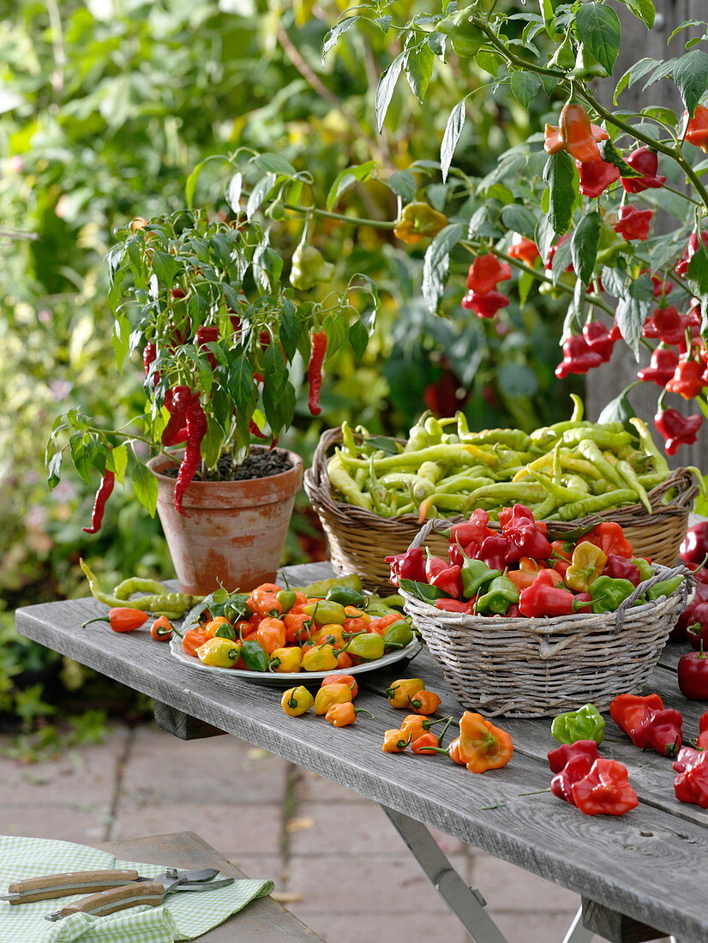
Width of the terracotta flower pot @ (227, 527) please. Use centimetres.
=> 17.3
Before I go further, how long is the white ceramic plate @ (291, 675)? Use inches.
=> 9.3
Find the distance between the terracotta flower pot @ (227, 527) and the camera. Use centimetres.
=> 197.0
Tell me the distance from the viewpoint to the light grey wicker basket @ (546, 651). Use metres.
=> 1.632
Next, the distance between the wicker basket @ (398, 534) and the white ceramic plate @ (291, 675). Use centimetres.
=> 27.3
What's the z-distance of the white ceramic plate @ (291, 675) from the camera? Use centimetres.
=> 173.6
